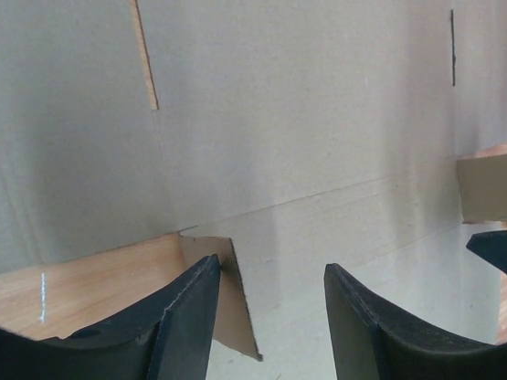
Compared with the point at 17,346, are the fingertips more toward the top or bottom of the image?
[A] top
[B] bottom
A
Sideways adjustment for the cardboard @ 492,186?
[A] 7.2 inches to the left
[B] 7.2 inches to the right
B
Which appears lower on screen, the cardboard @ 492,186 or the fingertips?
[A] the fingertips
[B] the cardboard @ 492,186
A
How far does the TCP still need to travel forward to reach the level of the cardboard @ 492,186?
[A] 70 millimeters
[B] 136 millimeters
B
